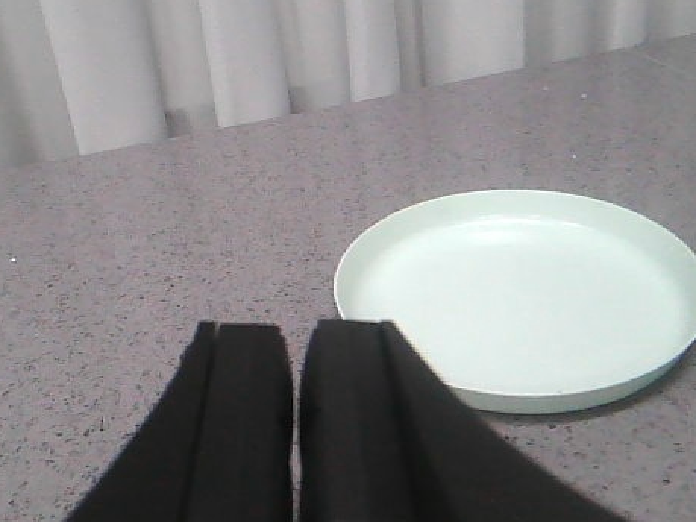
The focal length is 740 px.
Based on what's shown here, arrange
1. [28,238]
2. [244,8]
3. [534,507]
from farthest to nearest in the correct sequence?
[244,8], [28,238], [534,507]

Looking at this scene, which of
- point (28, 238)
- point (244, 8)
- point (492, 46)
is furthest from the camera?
point (492, 46)

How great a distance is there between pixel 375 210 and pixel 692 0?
1.546 ft

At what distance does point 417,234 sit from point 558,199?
0.283 ft

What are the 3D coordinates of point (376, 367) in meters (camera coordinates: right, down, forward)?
(0.004, 0.015, 0.106)

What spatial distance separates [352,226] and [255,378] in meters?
0.399

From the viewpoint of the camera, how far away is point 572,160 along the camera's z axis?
54.2 centimetres

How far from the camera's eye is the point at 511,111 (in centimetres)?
63.4

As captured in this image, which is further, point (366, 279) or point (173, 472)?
point (366, 279)

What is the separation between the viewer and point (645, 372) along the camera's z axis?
1.060ft

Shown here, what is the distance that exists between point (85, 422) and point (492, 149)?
358 millimetres

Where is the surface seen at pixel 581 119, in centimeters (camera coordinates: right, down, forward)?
(18.6, -11.4, 60.2)

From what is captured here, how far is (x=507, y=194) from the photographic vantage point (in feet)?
1.538

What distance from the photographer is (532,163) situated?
54.7 cm

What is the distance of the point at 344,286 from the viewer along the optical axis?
0.408m

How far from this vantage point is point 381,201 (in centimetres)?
52.3

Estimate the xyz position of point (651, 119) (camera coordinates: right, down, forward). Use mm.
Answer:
(233, -110, 587)

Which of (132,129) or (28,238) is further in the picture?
(132,129)

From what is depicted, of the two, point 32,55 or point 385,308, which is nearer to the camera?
point 385,308

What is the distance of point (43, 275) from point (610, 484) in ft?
1.188

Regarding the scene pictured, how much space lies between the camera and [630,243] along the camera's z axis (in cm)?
42.5

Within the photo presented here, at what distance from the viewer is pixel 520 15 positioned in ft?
2.290

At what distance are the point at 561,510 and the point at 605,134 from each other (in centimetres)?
54.3
